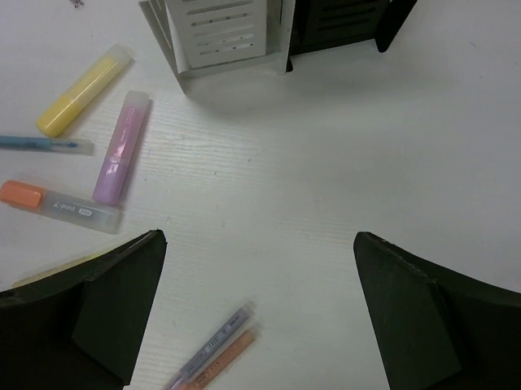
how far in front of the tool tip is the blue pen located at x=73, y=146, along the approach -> Approx. 6.4 inches.
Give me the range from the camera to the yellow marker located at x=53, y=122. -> Approx. 12.3 inches.
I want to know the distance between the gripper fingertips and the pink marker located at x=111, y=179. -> Approx. 8.2 inches.
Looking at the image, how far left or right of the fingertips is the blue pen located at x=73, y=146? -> 7.4 inches to the left.
